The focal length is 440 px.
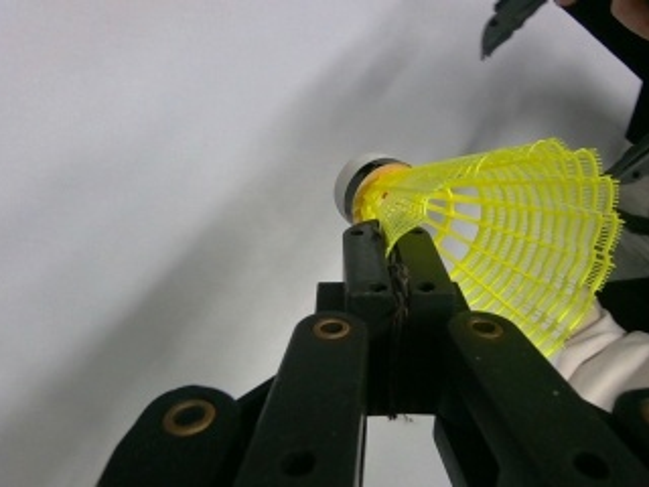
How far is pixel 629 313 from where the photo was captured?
1.326 ft

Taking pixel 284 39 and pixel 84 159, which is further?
pixel 284 39

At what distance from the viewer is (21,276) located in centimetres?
20.3

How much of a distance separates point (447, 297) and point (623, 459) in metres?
0.039

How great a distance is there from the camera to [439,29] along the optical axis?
0.364 metres

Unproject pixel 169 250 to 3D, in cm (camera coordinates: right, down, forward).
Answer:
(-7.9, 0.4, 22.8)

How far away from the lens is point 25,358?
19.2 cm

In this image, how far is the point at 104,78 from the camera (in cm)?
25.1

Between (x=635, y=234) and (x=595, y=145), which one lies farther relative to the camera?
(x=635, y=234)

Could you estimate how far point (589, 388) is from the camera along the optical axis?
0.320 metres

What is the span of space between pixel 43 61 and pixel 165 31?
71mm

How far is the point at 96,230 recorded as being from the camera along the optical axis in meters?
0.220

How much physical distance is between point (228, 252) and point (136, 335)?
2.38 inches

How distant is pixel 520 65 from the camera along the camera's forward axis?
38.6cm

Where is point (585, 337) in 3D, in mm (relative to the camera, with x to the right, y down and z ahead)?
(218, 79, 359)

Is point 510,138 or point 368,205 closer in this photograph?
point 368,205

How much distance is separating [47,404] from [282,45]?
0.249 metres
